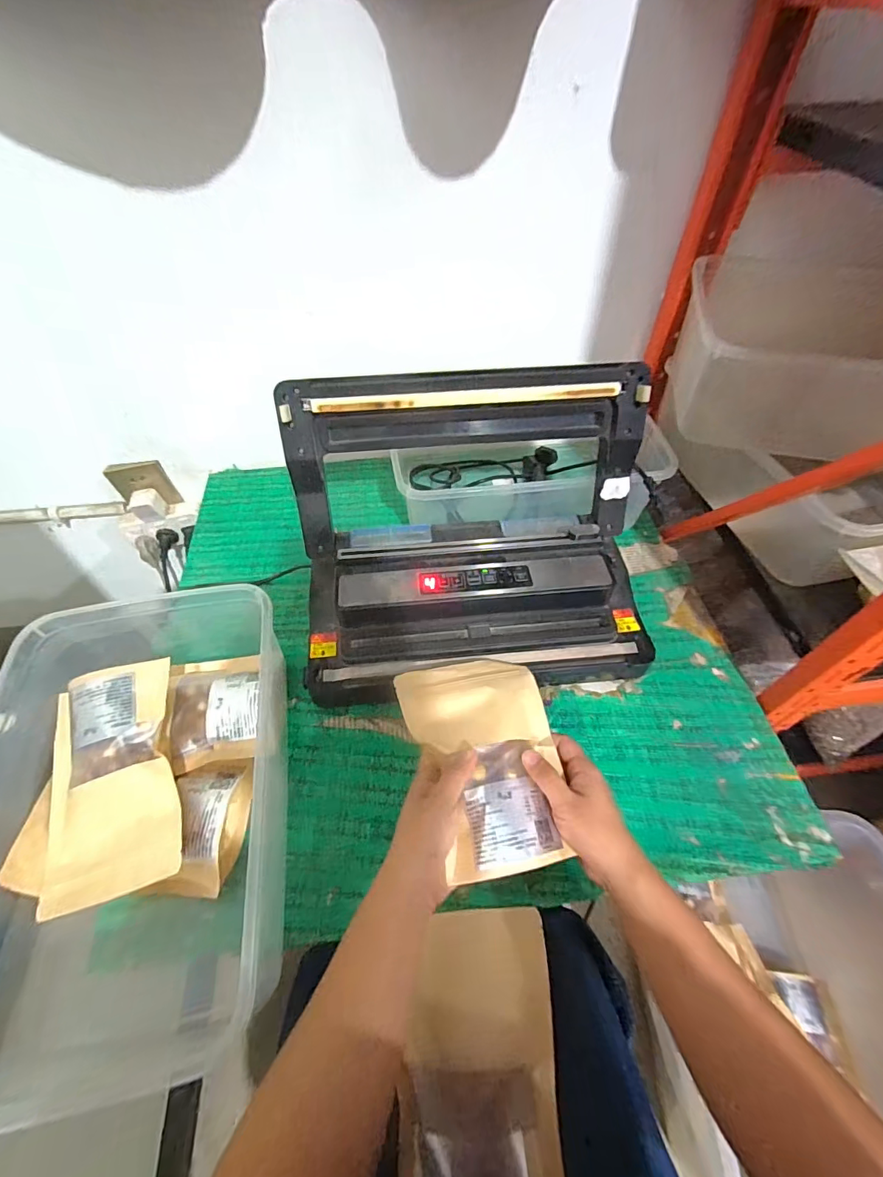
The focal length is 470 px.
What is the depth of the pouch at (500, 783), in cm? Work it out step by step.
Endpoints: (460, 663), (517, 875)
True size ≈ 20.1 cm
Apparent size = √((517 − 460)² + (875 − 663)²) = 220 px
Distance from the camera = focal length × true size / apparent size = 470 × 20.1 / 220 = 42.9 cm
